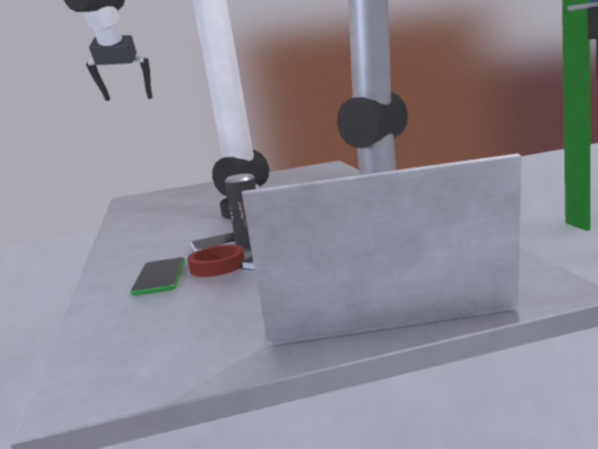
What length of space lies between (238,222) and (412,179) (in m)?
0.498

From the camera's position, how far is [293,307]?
705mm

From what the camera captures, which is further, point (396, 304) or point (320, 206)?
point (396, 304)

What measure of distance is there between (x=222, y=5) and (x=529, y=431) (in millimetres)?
1544

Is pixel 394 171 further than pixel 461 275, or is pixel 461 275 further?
pixel 461 275

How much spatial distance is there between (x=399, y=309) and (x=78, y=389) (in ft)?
1.233

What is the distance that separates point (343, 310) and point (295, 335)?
0.064 m

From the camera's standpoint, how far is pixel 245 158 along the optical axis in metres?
1.339

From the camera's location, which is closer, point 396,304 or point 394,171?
point 394,171

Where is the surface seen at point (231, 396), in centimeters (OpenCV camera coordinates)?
(-7.1, 18.0, 64.0)

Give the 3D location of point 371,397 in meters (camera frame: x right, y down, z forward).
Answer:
(0.263, 0.627, 2.207)

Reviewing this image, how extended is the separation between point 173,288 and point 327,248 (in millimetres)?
372

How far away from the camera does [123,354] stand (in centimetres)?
75.9

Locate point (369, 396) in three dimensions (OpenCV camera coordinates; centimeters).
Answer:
(25.7, 62.5, 221.4)

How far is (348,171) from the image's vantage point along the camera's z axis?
5.639ft

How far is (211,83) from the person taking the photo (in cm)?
130.5

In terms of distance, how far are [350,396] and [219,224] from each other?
1.163 metres

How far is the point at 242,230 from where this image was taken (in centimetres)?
109.5

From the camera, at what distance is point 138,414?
0.623 m

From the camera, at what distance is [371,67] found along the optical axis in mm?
1168

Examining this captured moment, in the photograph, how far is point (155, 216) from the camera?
1484 millimetres
